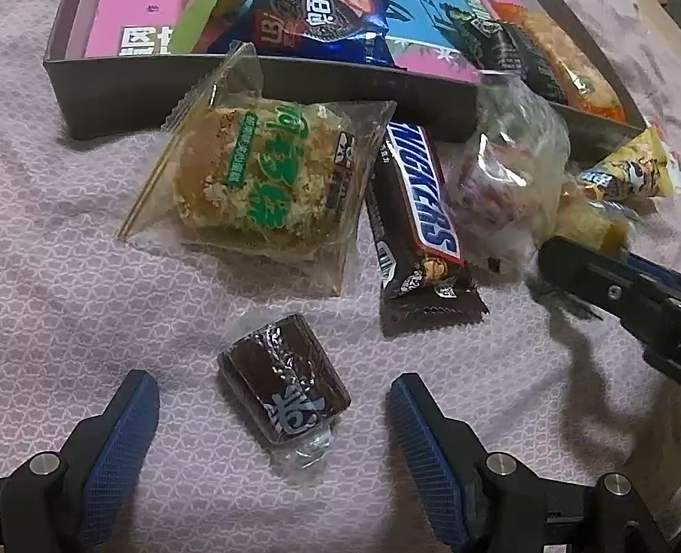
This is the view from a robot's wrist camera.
(1) Would you say the spot at 497,182 is behind the spot at 94,537, depth-wise, from the camera's view? Return a boolean.
Solution: True
(2) From this vantage point, how far off is the spot at 111,229? Round it.
Solution: It's 11 centimeters away.
(3) Need depth of the spot at 365,56 from the camera. Round it.
Solution: About 14 centimeters from the camera.
(4) how far the spot at 111,229 from the spot at 94,537
Round it.
Solution: About 8 centimeters apart.
(5) Estimate how far the spot at 419,414 lies from the spot at 407,147 in the physical scene. Round it.
Solution: Close to 9 centimeters.
(6) Could you check which is nearer to the camera, the spot at 407,147 or the spot at 158,471?
Solution: The spot at 158,471 is closer.
(7) Let me check the distance from the spot at 158,471 to the spot at 365,56. Round it.
Solution: They're about 15 centimeters apart.
(8) i need the depth for the spot at 419,414
Round it.
Solution: Close to 10 centimeters.
